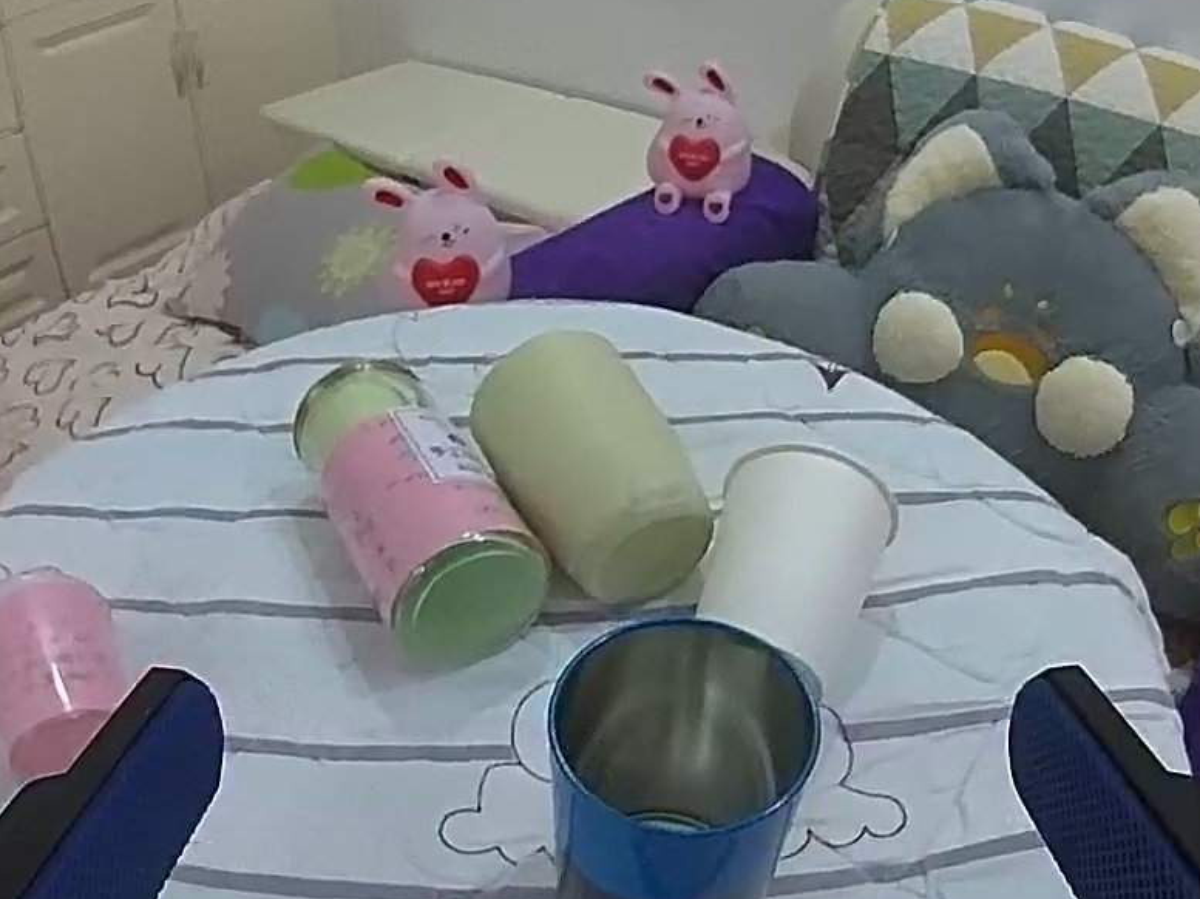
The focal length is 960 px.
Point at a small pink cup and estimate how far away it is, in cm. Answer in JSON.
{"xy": [37, 661], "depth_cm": 28.7}
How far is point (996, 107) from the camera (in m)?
0.950
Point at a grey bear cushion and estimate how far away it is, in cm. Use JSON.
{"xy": [1057, 345], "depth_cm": 81.8}
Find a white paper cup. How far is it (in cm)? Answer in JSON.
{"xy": [797, 549], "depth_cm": 33.6}
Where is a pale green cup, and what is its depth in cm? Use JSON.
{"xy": [593, 461], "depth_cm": 37.5}
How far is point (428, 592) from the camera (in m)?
0.333
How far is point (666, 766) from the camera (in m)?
0.239
